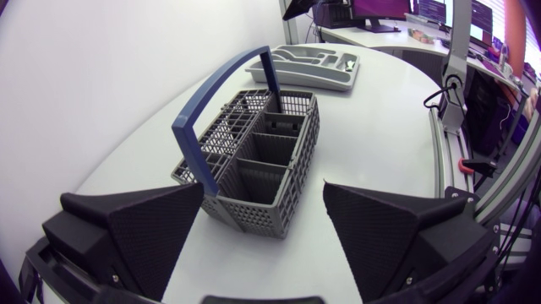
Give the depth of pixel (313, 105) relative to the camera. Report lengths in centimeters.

29.5 cm

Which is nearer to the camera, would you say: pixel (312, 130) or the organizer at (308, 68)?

Pixel (312, 130)

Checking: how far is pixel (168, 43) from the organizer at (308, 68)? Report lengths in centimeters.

55.7 cm

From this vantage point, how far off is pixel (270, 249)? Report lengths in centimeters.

24.7 cm

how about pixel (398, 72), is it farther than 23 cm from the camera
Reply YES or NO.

YES

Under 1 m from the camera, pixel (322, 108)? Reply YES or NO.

YES

